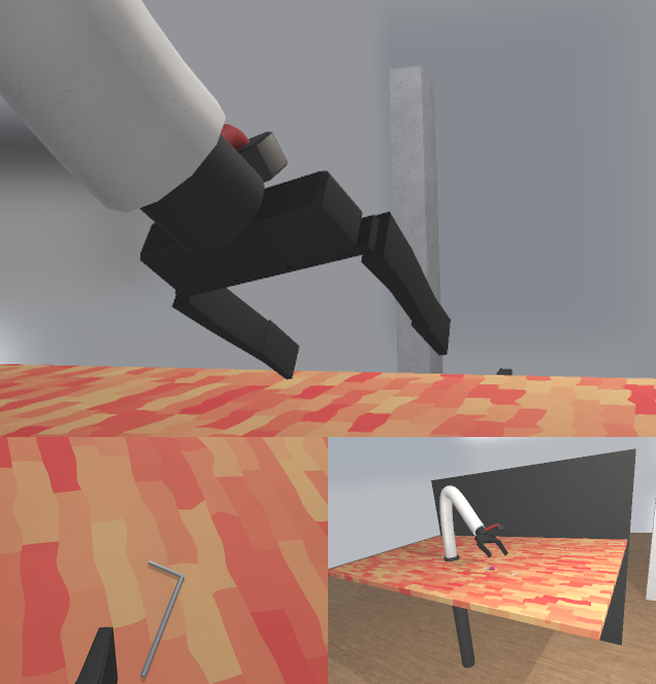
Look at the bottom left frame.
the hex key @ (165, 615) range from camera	19 centimetres
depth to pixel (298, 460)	31 centimetres
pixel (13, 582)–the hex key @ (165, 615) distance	10 centimetres
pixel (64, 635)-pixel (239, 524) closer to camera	Pixel (64, 635)
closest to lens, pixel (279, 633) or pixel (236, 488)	Pixel (279, 633)
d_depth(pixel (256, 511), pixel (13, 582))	7 centimetres
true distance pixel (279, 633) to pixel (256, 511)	11 centimetres
